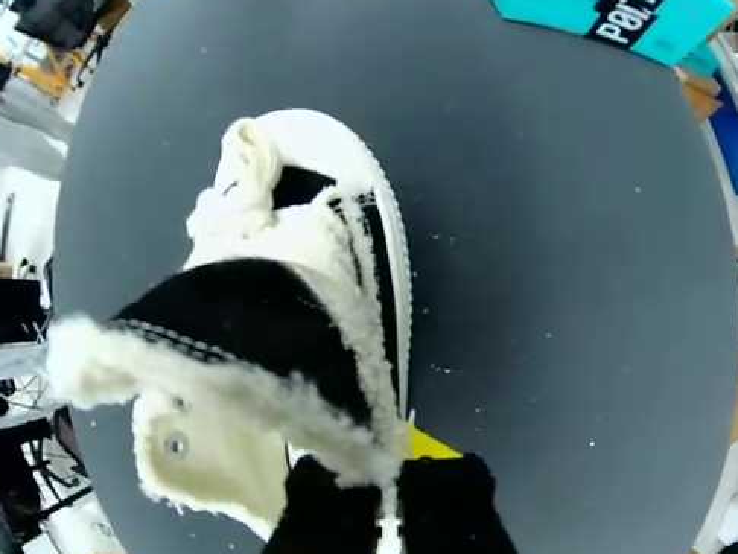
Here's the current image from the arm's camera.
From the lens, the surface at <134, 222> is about 198 mm away.
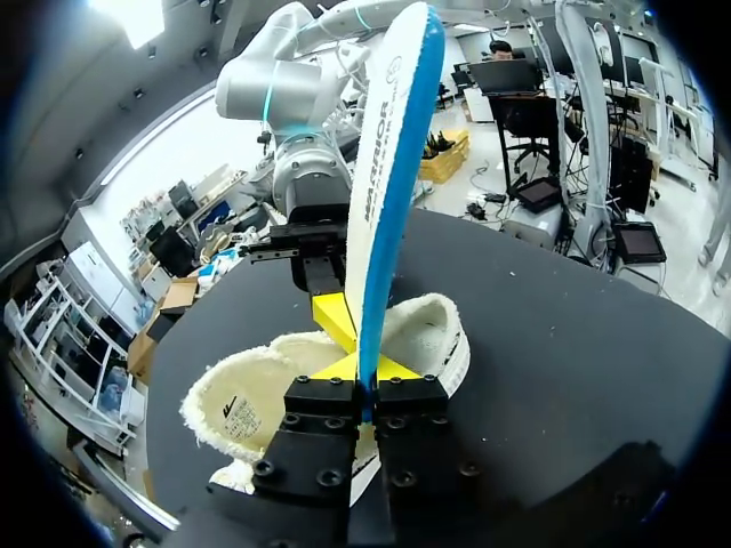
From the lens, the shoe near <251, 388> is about 114 mm away.
